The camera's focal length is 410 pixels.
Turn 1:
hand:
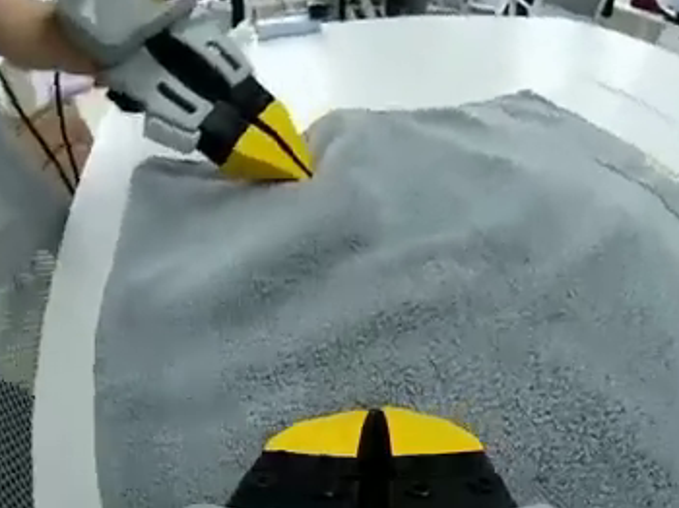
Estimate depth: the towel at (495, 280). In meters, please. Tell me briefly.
Somewhere near 0.164 m.
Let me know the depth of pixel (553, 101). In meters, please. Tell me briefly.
I'd estimate 0.339 m.
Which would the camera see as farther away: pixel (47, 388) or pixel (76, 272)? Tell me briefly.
It's pixel (76, 272).
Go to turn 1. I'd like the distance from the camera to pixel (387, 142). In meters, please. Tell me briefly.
0.267 m or so.
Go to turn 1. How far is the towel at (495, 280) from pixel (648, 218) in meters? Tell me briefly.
About 0.117 m, straight-line.
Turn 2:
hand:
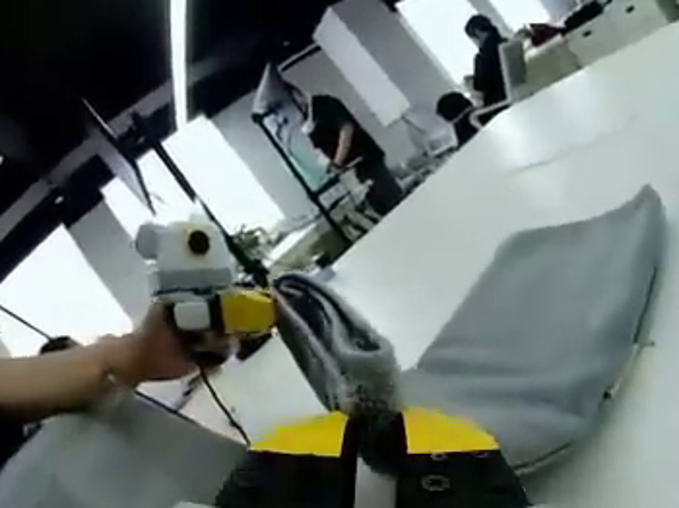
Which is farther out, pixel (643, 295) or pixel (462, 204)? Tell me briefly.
It's pixel (462, 204).
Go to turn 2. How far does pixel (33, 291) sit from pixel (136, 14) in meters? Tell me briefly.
About 3.213 m, straight-line.
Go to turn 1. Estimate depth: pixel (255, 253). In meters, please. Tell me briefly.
Pixel (255, 253) sits about 0.192 m away.
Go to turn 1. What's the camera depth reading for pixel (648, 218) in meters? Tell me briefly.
It's about 0.186 m away.
